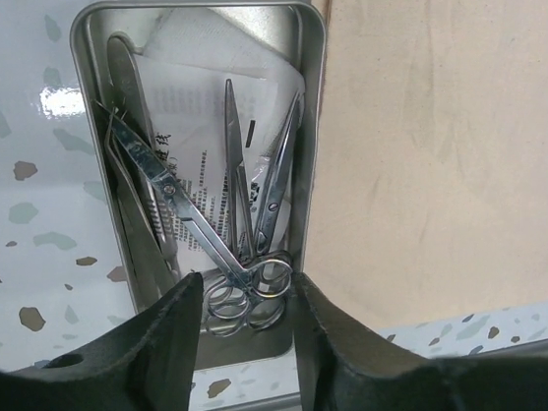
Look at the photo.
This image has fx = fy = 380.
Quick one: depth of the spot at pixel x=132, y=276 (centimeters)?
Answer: 20.1
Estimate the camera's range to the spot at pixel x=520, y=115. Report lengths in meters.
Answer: 0.213
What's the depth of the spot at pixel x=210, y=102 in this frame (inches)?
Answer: 6.6
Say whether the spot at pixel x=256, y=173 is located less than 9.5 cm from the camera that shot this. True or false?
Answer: false
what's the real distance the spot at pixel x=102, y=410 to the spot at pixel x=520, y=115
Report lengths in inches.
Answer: 9.5
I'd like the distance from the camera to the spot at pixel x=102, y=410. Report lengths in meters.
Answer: 0.054
